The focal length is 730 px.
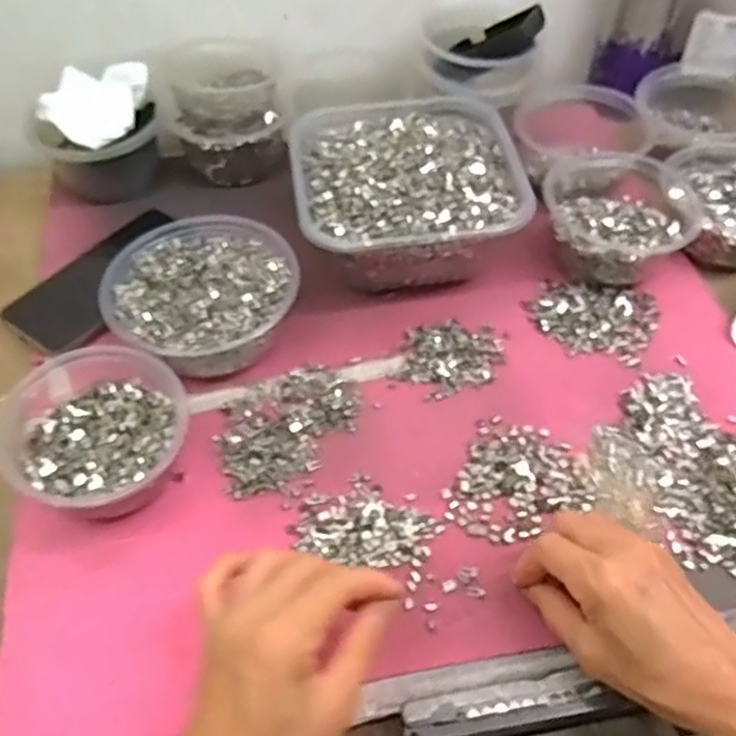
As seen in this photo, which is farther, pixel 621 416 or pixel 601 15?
pixel 601 15

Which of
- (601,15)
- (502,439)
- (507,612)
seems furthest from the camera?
(601,15)

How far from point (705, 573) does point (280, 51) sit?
54.1cm

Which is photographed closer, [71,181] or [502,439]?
[502,439]

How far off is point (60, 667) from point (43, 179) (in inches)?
18.57

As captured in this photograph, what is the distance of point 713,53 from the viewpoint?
26.61 inches

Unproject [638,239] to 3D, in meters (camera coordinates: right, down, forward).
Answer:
(0.200, -0.095, 0.543)

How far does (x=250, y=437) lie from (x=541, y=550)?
209mm

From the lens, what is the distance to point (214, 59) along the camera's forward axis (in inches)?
25.02

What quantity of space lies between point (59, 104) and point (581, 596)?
0.557 metres

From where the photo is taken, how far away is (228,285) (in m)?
0.516

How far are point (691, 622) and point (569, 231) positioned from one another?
0.303m

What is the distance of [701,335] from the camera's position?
547 millimetres

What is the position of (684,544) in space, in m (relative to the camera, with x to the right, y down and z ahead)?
(0.193, 0.108, 0.447)

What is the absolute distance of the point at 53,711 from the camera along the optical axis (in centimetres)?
39.6

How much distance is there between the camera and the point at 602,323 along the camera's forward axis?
553 mm

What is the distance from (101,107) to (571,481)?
0.480 metres

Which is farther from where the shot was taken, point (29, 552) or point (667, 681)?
point (29, 552)

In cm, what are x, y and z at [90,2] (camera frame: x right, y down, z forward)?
(-23.5, -30.9, 62.2)

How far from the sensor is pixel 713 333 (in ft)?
1.797

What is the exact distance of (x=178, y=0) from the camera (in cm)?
62.5

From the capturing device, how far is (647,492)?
0.469 meters

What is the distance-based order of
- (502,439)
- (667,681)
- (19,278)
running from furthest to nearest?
(19,278)
(502,439)
(667,681)
